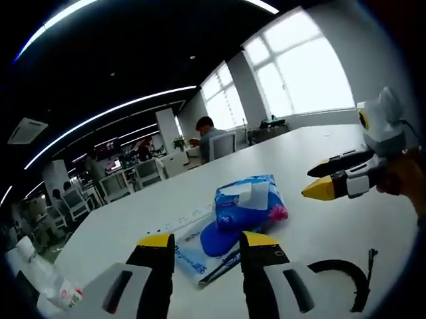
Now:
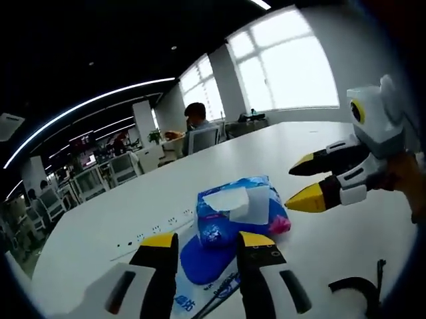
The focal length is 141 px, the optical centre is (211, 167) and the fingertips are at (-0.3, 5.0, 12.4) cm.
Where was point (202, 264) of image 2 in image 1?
[217, 241]
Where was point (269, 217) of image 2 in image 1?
[268, 206]
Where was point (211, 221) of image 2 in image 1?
[225, 208]
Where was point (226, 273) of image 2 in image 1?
[234, 248]
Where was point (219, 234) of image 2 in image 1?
[231, 218]
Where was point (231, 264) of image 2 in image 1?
[237, 243]
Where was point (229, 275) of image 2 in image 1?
[236, 249]
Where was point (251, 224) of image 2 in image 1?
[254, 209]
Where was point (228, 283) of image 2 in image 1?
[235, 254]
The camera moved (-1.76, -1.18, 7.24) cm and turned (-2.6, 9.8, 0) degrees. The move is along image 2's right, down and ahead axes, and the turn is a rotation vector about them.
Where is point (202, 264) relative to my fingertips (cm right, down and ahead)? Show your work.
In image 1: (217, 241)
Lens distortion: too large to triangulate
Estimated depth: about 16.4 cm
Right of the camera: about -1.2 cm
Down from the camera: about 13.5 cm
Offset = (right, down, depth) - fingertips = (-1.2, 13.5, 16.4) - (-0.3, 5.0, 12.4) = (-0.9, 8.5, 4.0) cm
Between the fingers? no
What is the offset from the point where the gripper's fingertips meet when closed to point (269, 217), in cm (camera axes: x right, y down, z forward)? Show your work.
In image 1: (268, 206)
Lens distortion: noticeable, but triangulation still works here
Corrected for the turn = (268, 206) rotated by (2.6, -9.8, 0) degrees = (241, 197)
Parallax in x = 241 - 269 = -28 px
Pixels from centre = 241 - 211 = 30 px
Depth = (focal length * move right - pixels from centre * move ahead) / parallax = (141 * (-1.76) - 30 * 7.24) / (-28) = (-248.16 - 217.2) / (-28) = -465.36 / (-28) = 16.6 cm
Right of the camera: about 7.7 cm
Down from the camera: about 6.5 cm
Offset = (right, down, depth) - fingertips = (7.7, 6.5, 16.6) - (-0.3, 5.0, 12.4) = (8.0, 1.5, 4.2) cm
Between the fingers? no
